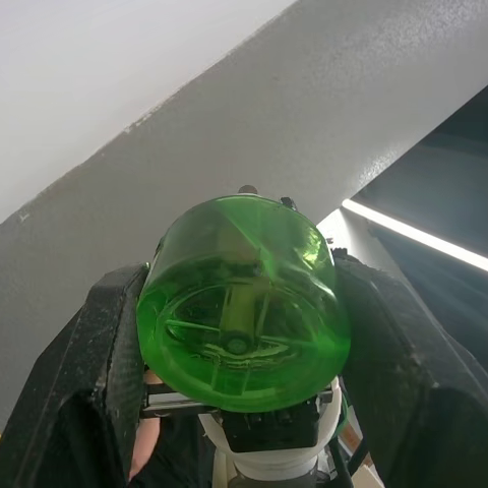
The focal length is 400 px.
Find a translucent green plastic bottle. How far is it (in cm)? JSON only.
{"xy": [243, 330], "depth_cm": 7.6}
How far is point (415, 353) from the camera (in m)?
0.061
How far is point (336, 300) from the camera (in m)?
0.075
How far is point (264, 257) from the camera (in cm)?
7.2
